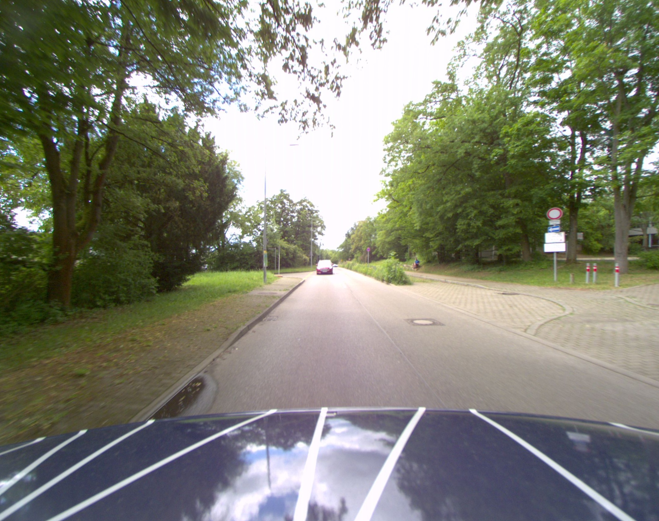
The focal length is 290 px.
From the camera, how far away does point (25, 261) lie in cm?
682

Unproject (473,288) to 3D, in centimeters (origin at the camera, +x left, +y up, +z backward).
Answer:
(-786, -153, -1589)

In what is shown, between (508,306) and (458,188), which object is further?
(458,188)

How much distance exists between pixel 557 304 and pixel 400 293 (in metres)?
6.12

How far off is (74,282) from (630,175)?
22.3m

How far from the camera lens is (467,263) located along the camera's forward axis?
27629 millimetres

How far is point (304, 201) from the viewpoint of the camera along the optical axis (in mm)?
52423

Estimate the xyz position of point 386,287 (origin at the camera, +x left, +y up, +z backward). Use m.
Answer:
(-3.42, -1.64, -17.39)

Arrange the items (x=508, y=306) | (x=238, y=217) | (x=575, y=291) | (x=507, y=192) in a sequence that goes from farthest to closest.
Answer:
(x=238, y=217) → (x=507, y=192) → (x=575, y=291) → (x=508, y=306)

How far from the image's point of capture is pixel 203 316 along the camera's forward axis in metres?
7.76

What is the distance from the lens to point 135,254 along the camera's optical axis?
37.3ft

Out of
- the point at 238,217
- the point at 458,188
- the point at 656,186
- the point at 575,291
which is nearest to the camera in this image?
the point at 575,291

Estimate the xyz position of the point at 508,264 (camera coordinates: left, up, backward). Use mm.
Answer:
(-13632, -303, -22280)

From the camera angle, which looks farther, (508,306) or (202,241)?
(202,241)

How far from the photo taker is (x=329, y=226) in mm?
74274

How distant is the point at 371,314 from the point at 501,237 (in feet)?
47.9

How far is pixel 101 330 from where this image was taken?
235 inches

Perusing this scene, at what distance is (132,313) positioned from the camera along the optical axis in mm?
7963

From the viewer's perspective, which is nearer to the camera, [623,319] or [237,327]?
[237,327]

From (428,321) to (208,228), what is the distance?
385 inches

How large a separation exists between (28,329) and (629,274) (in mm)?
24339

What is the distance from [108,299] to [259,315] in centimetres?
469

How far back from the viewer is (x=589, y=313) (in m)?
8.49
